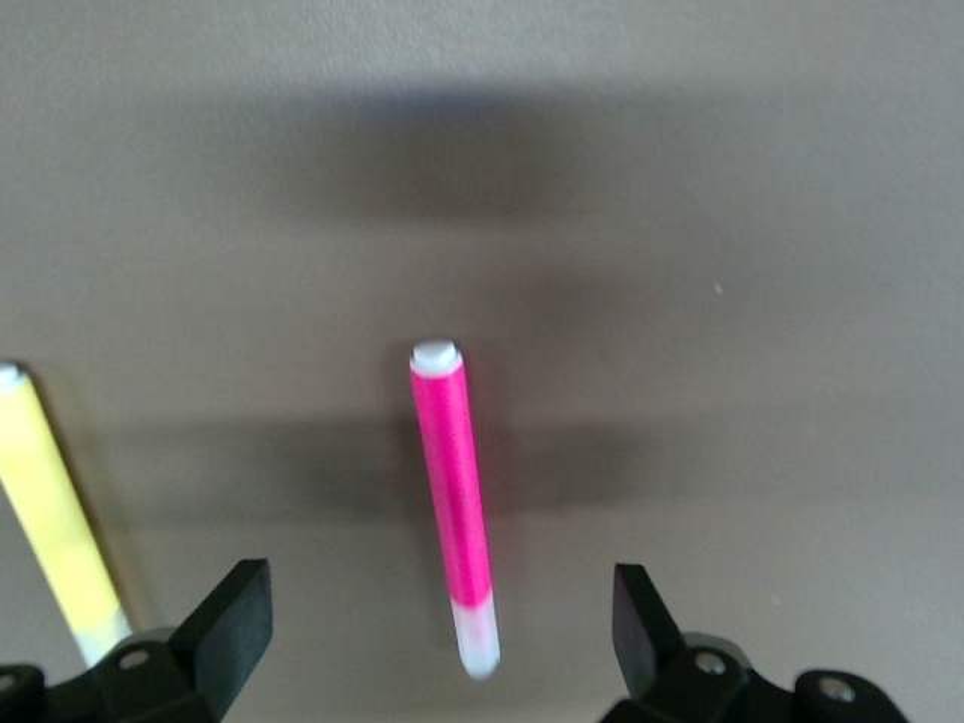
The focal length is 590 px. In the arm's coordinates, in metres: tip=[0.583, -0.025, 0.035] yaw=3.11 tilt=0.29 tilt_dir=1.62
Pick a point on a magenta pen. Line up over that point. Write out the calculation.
Magenta pen: at (454, 499)
Going straight down, the gripper lands at: (449, 512)
Offset right in the image ≈ 0.002 m
Offset up in the image ≈ 0.006 m
Image right, in the arm's axes = (cos(yaw), sin(yaw)) = (cos(3.11), sin(3.11)) = (-1.000, 0.032)
Image up, in the arm's axes = (-sin(yaw), cos(yaw)) = (-0.032, -1.000)
Move = offset right * image right + offset up * image up = 0.002 * (-1.000, 0.032) + 0.006 * (-0.032, -1.000) = (-0.002, -0.006) m
New position = tip + move = (0.583, -0.025) + (-0.002, -0.006) = (0.581, -0.031) m
Distance to move = sqrt((-0.002)^2 + (-0.006)^2) = 0.006 m
Lined up before the move (within 0.02 m)? 0.006 < 0.02, so yes
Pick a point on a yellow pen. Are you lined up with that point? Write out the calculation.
Yellow pen: at (53, 521)
Going straight down, the gripper lands at: (449, 512)
Offset right in the image ≈ -0.128 m
Offset up in the image ≈ 0.001 m
Image right, in the arm's axes = (cos(yaw), sin(yaw)) = (cos(3.11), sin(3.11)) = (-1.000, 0.032)
Image up, in the arm's axes = (-sin(yaw), cos(yaw)) = (-0.032, -1.000)
Move = offset right * image right + offset up * image up = -0.128 * (-1.000, 0.032) + 0.001 * (-0.032, -1.000) = (0.128, -0.005) m
New position = tip + move = (0.583, -0.025) + (0.128, -0.005) = (0.711, -0.030) m
Distance to move = sqrt(0.128^2 + (-0.005)^2) = 0.128 m
Lined up (within 0.02 m)? 0.128 >= 0.02, so no
